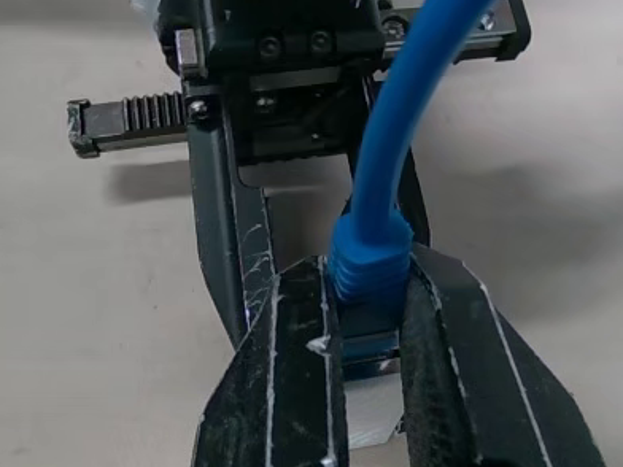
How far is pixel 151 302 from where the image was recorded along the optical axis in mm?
140

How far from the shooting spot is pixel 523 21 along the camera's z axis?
0.485 feet

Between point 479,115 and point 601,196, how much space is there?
39 mm

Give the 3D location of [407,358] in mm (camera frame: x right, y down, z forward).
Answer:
(13, 17, 85)

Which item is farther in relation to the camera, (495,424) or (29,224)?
(29,224)

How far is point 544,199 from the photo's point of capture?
16.4cm

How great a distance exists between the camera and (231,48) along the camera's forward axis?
0.115 meters

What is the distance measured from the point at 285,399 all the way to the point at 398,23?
0.319ft

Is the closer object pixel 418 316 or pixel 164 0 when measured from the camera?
pixel 418 316

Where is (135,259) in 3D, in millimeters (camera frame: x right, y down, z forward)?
(-41, 6, 146)

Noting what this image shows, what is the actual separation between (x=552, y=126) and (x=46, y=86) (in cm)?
14.6

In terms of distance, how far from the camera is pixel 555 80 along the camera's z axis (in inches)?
7.50

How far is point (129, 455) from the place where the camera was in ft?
0.405

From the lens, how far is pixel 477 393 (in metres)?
0.065

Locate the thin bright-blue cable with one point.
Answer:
[439, 61]

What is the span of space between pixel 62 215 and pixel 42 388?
0.141ft

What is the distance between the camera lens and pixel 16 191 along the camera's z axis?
15.6 centimetres

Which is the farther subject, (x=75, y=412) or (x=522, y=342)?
(x=75, y=412)
